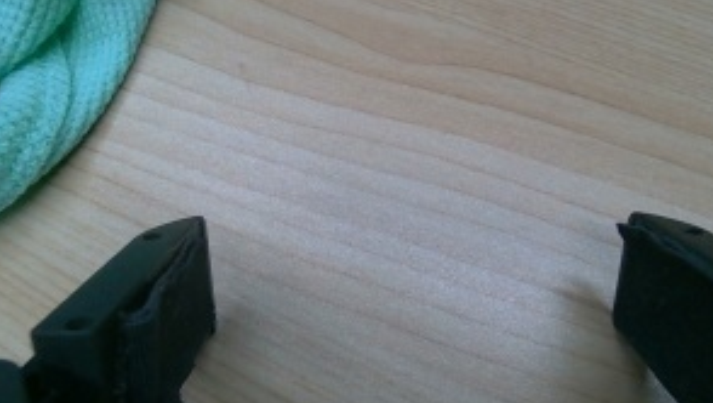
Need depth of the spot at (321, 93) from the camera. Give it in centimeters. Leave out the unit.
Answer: 13
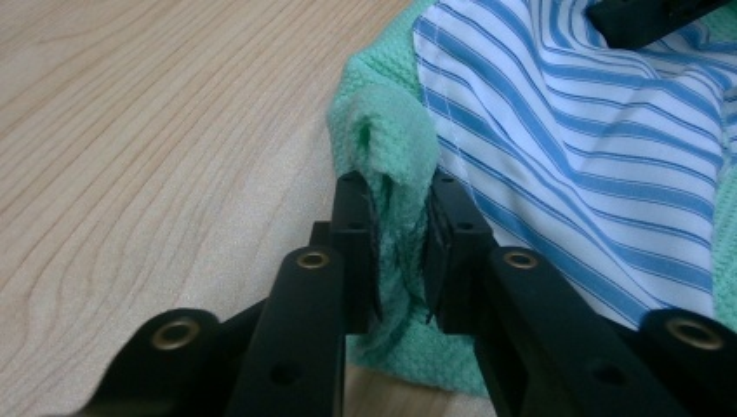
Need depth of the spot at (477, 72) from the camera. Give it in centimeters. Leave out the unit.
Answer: 11
